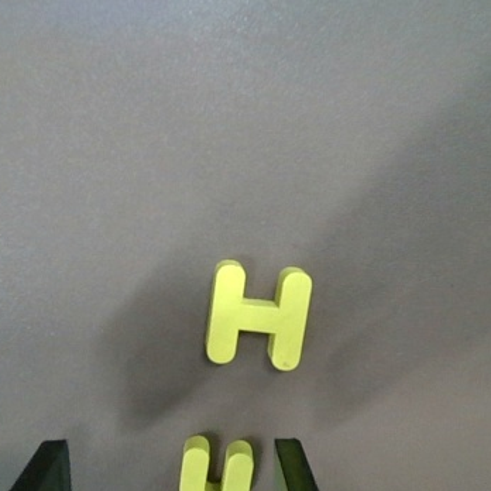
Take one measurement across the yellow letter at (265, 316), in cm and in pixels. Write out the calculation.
Actual size ≈ 3.0 cm
Edges: (210, 310), (306, 321)
Size in the image = sqrt((306 - 210)^2 + (321 - 310)^2) = 97 px
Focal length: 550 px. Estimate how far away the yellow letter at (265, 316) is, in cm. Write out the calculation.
Distance from the camera = focal length * actual size / size in the image = 550 * 3.0 / 97 = 17.0 cm
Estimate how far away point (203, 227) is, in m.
0.171
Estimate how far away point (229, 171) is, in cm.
16.7
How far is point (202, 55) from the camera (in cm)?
16.1
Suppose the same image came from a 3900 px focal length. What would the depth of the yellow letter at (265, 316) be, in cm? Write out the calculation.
Distance from the camera = focal length * actual size / size in the image = 3900 * 3.0 / 97 = 120.6 cm
